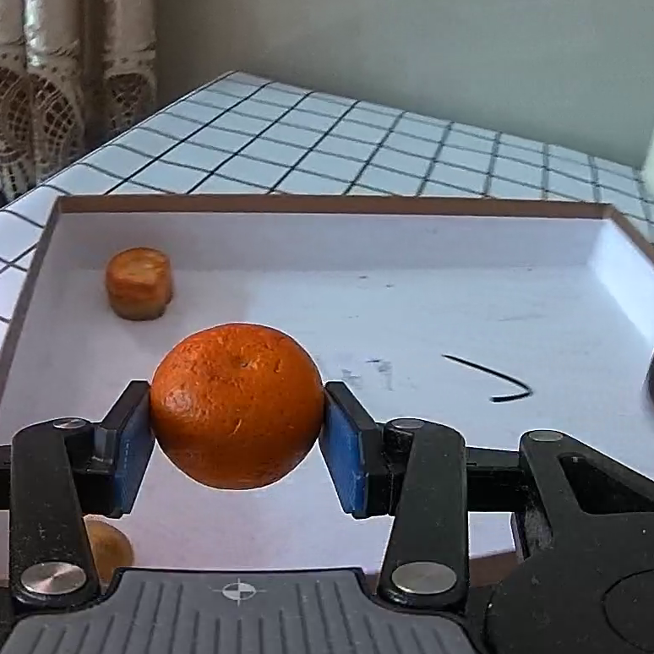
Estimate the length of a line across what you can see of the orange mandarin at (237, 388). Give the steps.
Real span: about 3.8 cm
Edges: (237, 323), (237, 490)
Span in the image = 490 - 323 = 167 px
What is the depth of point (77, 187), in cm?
41.6
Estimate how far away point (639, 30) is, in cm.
46.5
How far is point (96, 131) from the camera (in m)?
0.653
